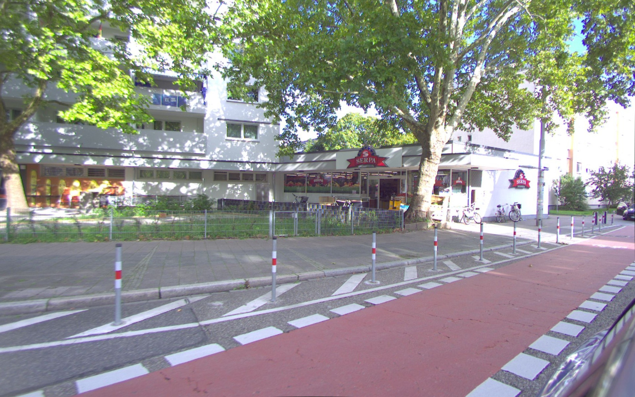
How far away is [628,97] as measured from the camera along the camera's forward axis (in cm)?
1545

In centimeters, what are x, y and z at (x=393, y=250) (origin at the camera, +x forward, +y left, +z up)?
(909, -222, -149)

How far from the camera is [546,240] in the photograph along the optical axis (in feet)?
40.5

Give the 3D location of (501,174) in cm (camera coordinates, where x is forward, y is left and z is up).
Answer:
(2051, -1175, 124)

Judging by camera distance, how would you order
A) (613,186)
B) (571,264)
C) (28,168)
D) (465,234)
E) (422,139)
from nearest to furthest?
1. (571,264)
2. (465,234)
3. (422,139)
4. (28,168)
5. (613,186)

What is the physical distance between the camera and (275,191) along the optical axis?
25.3 meters

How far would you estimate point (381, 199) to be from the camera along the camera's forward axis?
78.5 feet

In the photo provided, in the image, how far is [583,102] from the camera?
1793 cm

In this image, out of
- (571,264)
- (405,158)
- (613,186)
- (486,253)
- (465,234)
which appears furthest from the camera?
(613,186)

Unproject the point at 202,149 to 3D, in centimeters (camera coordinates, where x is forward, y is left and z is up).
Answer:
(2337, 786, 314)

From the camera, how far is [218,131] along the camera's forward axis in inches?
946

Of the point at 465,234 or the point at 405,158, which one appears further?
the point at 405,158

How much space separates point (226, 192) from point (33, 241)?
619 inches

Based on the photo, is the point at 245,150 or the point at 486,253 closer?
the point at 486,253

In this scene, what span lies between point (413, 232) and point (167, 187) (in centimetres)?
1754

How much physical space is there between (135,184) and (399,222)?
18208 millimetres

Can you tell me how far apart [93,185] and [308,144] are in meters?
47.2

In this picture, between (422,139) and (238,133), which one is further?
(238,133)

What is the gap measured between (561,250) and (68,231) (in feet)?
49.2

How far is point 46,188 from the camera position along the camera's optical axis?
20898 mm

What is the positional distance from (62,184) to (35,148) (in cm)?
260

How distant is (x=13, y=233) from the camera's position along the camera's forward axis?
8.78 metres

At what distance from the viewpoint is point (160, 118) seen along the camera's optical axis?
2410 cm
